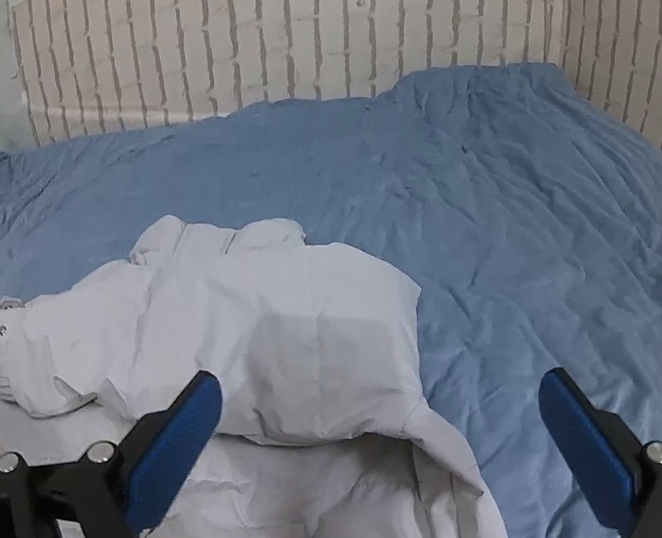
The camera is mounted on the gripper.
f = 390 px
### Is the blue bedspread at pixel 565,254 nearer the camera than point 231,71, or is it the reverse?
The blue bedspread at pixel 565,254

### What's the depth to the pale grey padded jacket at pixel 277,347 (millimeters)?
Roughly 266 mm

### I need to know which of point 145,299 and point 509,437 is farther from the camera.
Point 145,299

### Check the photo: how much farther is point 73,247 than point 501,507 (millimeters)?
Roughly 354 mm

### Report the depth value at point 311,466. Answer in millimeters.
Roughly 250 mm

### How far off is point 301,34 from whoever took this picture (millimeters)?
Roughly 975 mm

